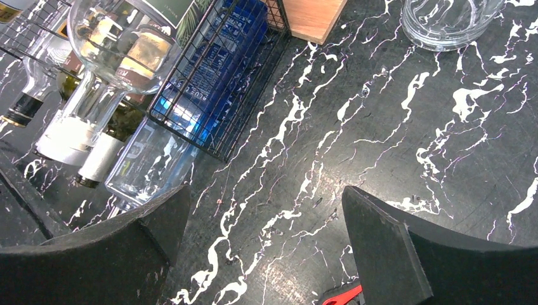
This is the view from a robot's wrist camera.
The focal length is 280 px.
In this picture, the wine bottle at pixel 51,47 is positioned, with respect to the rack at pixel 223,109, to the left.
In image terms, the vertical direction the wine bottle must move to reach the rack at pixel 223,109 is down.
